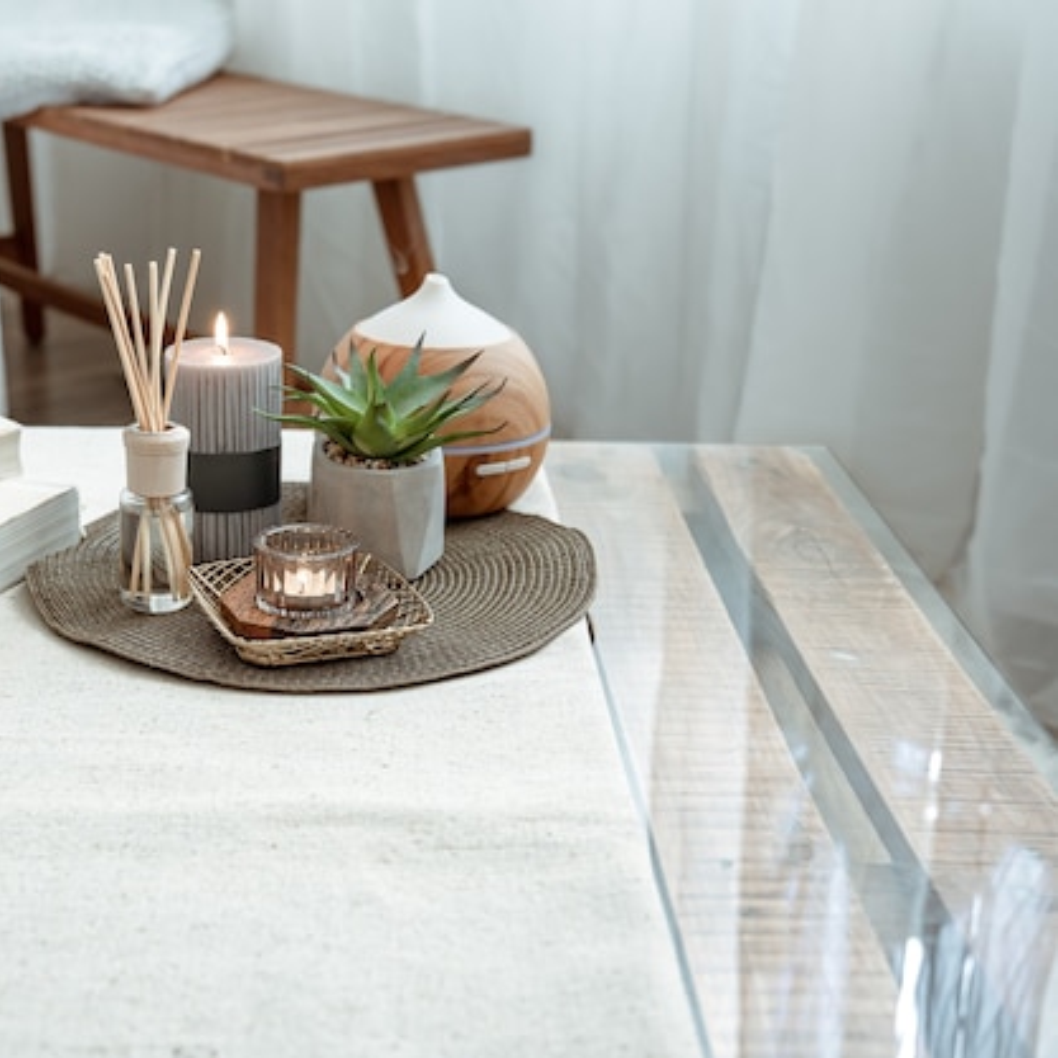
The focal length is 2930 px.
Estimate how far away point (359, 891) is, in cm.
157.6
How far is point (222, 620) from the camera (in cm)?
184.7
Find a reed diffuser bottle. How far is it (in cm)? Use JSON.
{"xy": [150, 442], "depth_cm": 187.7}
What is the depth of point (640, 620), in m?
1.951
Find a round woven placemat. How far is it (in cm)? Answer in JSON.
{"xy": [463, 594], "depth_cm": 193.8}
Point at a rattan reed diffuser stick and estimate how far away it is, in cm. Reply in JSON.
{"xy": [150, 399], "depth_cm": 188.6}
